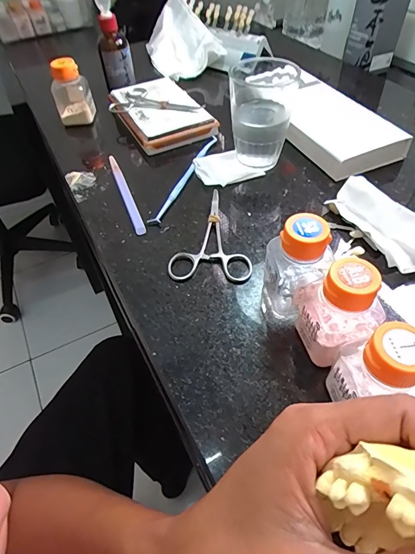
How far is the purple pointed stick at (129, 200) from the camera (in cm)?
38.4
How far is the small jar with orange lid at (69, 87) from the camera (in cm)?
47.1
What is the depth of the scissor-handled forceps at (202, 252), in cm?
33.7
